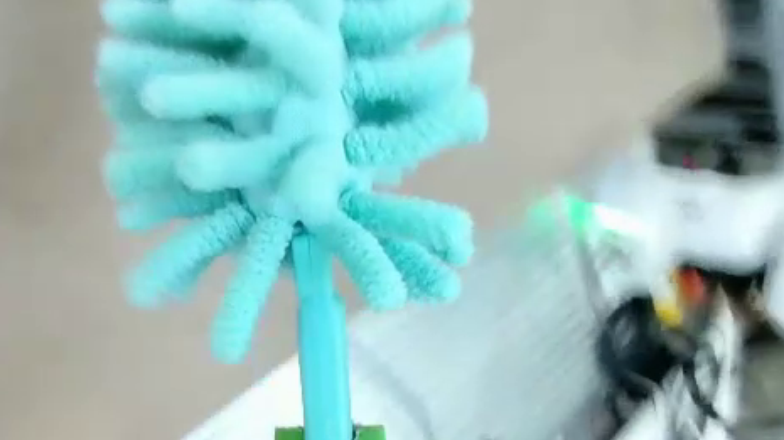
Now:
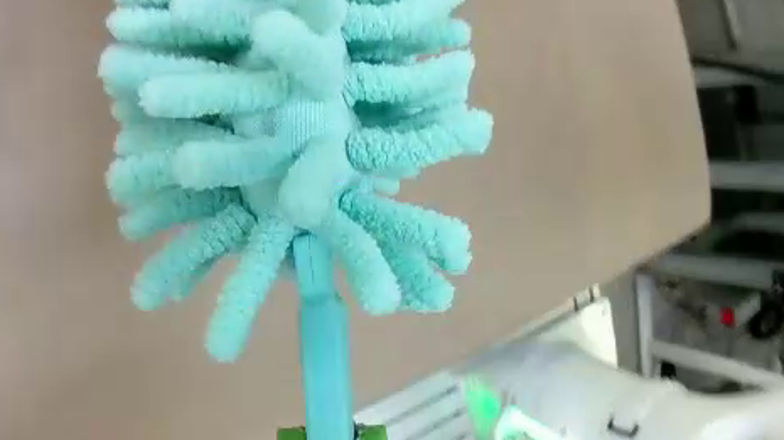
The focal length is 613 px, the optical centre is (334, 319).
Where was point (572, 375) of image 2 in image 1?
[641, 184]
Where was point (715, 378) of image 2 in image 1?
hidden
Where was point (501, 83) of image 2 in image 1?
out of view
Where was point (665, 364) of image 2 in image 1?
hidden
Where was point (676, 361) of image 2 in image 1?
hidden
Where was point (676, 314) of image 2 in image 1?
hidden
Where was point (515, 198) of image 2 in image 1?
[622, 45]
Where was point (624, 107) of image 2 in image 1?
out of view
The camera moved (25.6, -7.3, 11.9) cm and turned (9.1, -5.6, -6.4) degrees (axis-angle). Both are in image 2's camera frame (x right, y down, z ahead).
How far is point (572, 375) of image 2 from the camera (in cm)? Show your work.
Match in image 1: (641, 184)
Lens distortion: too large to triangulate
Depth by eye ~ 60.9 cm
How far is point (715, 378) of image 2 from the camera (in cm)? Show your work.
Match in image 1: hidden, so can't triangulate
Depth by eye ~ 175.9 cm
